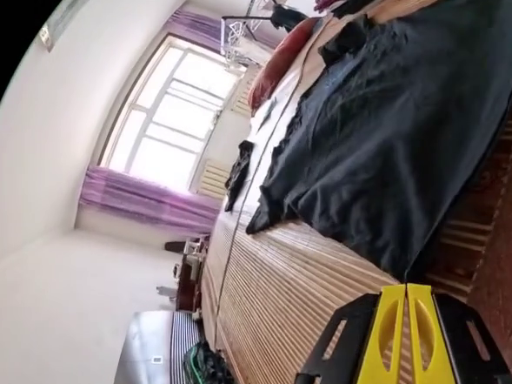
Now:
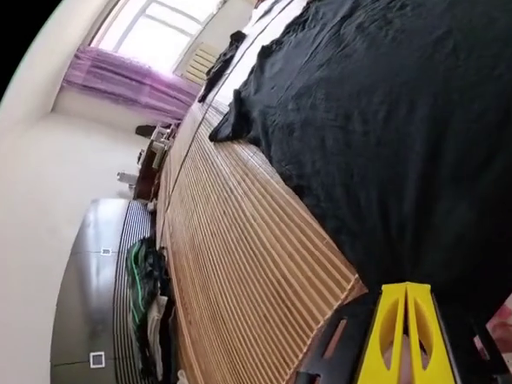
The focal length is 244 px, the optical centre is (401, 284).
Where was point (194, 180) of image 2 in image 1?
[243, 281]
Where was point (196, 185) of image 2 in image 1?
[248, 285]
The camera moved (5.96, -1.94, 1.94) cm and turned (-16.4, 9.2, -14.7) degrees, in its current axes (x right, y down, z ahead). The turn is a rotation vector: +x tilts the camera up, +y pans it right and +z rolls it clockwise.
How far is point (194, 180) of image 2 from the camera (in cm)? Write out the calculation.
Same point in image 1: (243, 281)
Lens distortion: too large to triangulate
Depth by eye ≈ 53.4 cm
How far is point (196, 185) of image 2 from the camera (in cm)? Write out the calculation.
Same point in image 1: (248, 285)
Lens distortion: too large to triangulate
Depth by eye ≈ 51.0 cm
